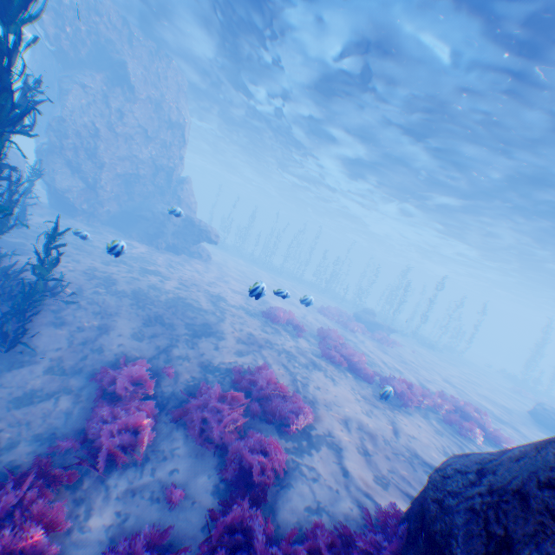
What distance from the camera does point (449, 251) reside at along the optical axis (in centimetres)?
3953

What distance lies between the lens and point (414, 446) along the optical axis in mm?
8086

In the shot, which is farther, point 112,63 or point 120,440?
point 112,63

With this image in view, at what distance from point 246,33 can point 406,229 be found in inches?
1240

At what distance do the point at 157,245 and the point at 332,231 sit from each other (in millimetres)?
61281

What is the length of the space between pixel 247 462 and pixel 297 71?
58.4 ft

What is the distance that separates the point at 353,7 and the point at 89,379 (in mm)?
14747

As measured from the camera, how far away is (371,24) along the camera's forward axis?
413 inches

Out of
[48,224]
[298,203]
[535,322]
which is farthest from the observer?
[535,322]

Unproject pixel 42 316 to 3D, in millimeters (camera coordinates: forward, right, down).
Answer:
(7816, -6632, 1087)

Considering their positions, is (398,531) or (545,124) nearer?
(398,531)

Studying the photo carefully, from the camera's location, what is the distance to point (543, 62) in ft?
30.0

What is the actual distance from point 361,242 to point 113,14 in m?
62.9

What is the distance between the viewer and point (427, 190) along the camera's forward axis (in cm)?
2275

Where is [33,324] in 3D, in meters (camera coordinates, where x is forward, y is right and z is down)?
(7.45, -6.55, 1.27)

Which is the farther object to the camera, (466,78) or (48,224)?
(48,224)

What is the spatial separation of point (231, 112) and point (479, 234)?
1046 inches

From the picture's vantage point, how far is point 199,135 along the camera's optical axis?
122 ft

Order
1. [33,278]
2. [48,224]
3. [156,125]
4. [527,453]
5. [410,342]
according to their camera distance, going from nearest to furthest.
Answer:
[527,453]
[33,278]
[48,224]
[156,125]
[410,342]

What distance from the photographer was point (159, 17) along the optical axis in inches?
619

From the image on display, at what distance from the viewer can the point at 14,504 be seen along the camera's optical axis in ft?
13.3

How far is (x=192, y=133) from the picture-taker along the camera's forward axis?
37.5 meters

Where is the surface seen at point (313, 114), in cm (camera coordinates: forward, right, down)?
(1888, 245, -1106)
